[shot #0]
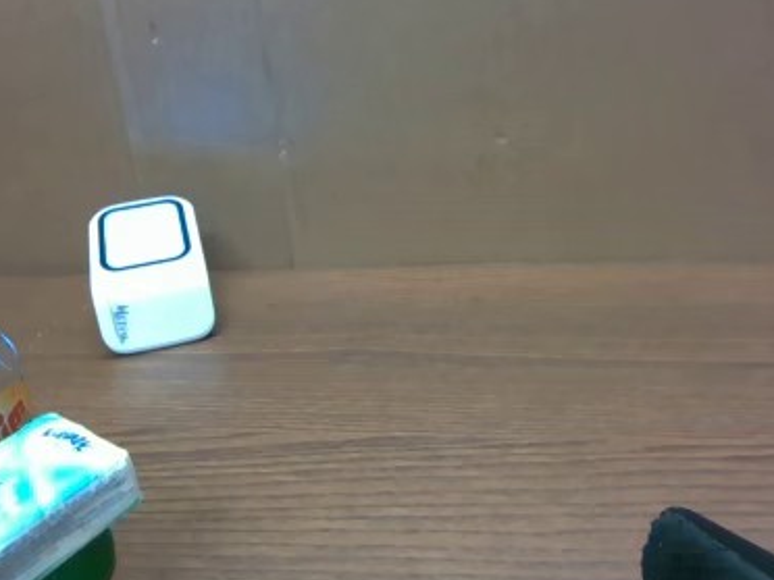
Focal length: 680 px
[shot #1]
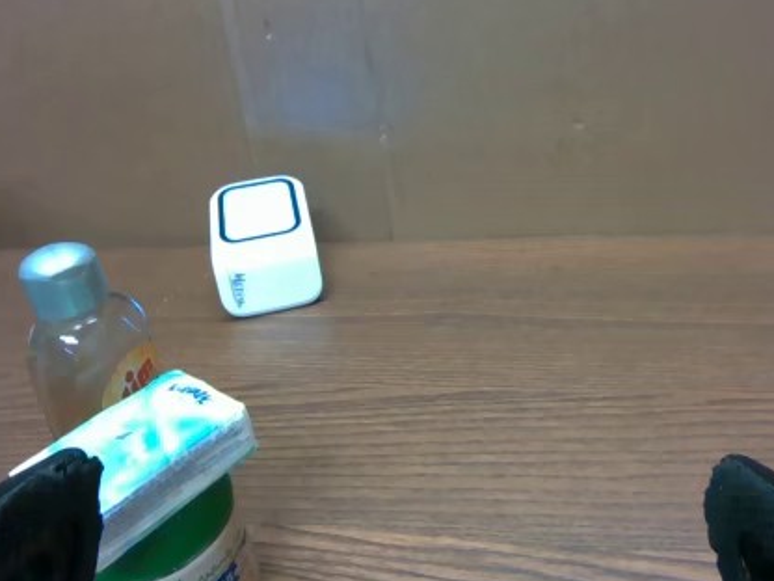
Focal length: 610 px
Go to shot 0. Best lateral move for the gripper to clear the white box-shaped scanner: right.
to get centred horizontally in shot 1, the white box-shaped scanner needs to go right.
